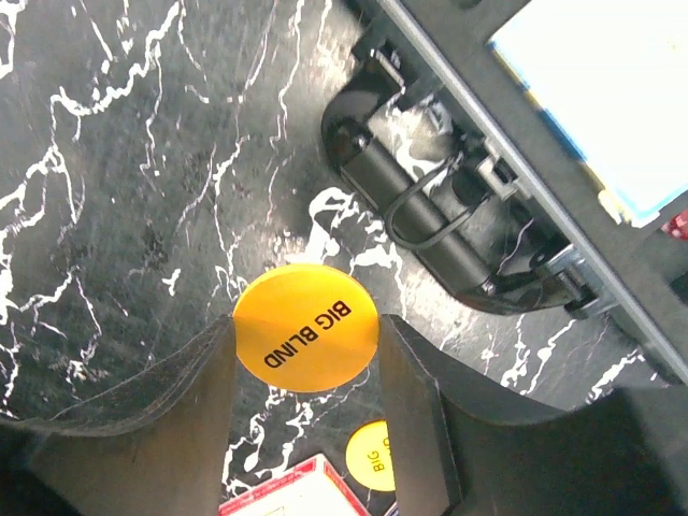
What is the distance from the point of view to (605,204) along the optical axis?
190 millimetres

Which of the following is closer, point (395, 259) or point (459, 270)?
point (459, 270)

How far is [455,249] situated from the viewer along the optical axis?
0.752ft

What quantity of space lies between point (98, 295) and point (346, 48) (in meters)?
0.192

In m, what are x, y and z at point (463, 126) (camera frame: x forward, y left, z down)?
(0.196, -0.049, -0.054)

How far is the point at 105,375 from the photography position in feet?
0.904

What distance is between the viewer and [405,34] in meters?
0.175

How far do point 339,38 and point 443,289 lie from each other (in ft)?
0.459

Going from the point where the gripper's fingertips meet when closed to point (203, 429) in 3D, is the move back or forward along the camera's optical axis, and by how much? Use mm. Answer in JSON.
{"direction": "back", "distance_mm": 56}

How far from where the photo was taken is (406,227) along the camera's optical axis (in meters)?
0.227

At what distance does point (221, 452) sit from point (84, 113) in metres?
0.201

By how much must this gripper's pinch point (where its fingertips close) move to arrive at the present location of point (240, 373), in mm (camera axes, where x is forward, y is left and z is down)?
(126, 51, 49)

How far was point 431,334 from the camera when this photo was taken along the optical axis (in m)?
0.267

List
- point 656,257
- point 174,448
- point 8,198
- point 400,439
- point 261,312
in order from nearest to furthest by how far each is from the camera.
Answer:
point 174,448 < point 400,439 < point 261,312 < point 656,257 < point 8,198

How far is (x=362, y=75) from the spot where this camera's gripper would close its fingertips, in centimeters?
10.6

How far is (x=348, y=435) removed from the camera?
0.286 metres

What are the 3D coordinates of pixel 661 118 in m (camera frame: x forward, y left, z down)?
(0.173, -0.114, -0.050)

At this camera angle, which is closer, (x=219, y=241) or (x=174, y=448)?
(x=174, y=448)

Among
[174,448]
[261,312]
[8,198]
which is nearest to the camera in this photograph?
[174,448]

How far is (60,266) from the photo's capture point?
256 millimetres

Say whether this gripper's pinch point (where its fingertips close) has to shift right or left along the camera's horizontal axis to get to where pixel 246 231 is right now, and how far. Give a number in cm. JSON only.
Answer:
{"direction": "left", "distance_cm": 4.2}

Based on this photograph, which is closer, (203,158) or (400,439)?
(400,439)

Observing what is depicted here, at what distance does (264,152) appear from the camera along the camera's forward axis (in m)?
0.239

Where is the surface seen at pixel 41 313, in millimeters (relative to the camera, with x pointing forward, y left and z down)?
(264, 180, 33)

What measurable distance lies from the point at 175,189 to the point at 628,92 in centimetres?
20.5

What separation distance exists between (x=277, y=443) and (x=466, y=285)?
0.505 ft

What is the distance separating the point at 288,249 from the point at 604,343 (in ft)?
0.605
